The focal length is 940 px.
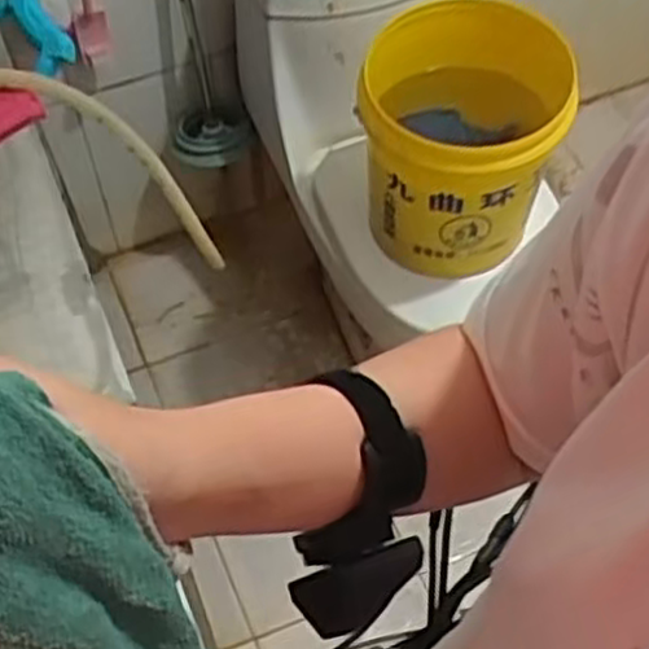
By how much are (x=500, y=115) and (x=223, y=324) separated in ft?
2.507

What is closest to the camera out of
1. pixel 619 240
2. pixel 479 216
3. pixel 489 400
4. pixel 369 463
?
pixel 619 240

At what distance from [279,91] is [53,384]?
4.117 feet

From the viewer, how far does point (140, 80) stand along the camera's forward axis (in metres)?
1.751

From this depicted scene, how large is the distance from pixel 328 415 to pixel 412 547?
9.5cm

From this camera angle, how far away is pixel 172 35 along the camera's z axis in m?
1.701

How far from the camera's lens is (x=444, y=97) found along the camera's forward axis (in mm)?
1344

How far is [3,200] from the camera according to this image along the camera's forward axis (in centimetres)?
135.0

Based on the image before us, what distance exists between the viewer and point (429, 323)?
1366mm

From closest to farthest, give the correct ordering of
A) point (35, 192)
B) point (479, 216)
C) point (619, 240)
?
point (619, 240) → point (35, 192) → point (479, 216)

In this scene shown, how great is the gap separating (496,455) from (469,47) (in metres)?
0.951

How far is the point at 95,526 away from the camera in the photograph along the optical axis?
26.9 centimetres

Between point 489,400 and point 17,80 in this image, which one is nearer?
point 489,400

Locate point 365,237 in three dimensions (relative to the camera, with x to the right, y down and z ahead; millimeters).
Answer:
(71, -145, 1695)

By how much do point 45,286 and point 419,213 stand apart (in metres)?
0.565

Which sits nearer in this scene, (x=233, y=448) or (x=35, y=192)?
(x=233, y=448)

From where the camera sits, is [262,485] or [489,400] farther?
[489,400]

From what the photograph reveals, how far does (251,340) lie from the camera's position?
1895 millimetres

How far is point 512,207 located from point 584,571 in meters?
1.005

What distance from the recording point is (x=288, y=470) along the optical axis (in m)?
0.362

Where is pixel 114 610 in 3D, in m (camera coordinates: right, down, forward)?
(-0.067, 0.092, 0.288)

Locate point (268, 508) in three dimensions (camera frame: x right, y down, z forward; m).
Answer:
(-0.022, 0.073, 0.366)

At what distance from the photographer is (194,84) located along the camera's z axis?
1851 millimetres
